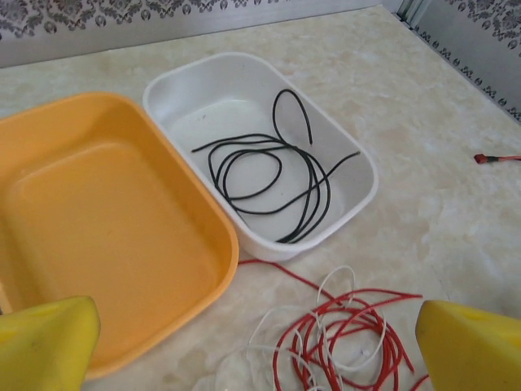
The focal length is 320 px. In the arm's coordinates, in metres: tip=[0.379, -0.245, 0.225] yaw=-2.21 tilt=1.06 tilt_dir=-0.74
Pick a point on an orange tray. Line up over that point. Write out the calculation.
Orange tray: pixel (123, 236)
Spot straight below the gripper: (210, 377)
Gap right in the picture ≈ -0.095 m
Gap up in the picture ≈ 0.118 m
Picture right, in the arm's axes = (cos(yaw), sin(yaw)) = (cos(-2.21), sin(-2.21)) = (-0.597, -0.803)
Picture up, in the arm's axes = (-sin(yaw), cos(yaw)) = (0.803, -0.597)
Move = gap right × picture right + gap up × picture up = -0.095 × (-0.597, -0.803) + 0.118 × (0.803, -0.597) = (0.151, 0.006) m
Goal = tip + move = (0.379, -0.245) + (0.151, 0.006) = (0.530, -0.239) m
Length of the move = √(0.151² + 0.006²) = 0.151 m
Lined up to begin with (within 0.02 m)? 0.151 ≥ 0.02, so no
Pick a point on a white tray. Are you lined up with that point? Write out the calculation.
White tray: pixel (362, 175)
Spot straight below the gripper: (210, 377)
Gap right in the picture ≈ 0.138 m
Gap up in the picture ≈ 0.183 m
Picture right, in the arm's axes = (cos(yaw), sin(yaw)) = (cos(-2.21), sin(-2.21)) = (-0.597, -0.803)
Picture up, in the arm's axes = (-sin(yaw), cos(yaw)) = (0.803, -0.597)
Move = gap right × picture right + gap up × picture up = 0.138 × (-0.597, -0.803) + 0.183 × (0.803, -0.597) = (0.065, -0.220) m
Goal = tip + move = (0.379, -0.245) + (0.065, -0.220) = (0.444, -0.465) m
Length of the move = √(0.065² + (-0.220)²) = 0.229 m
Lined up (within 0.02 m)? 0.229 ≥ 0.02, so no
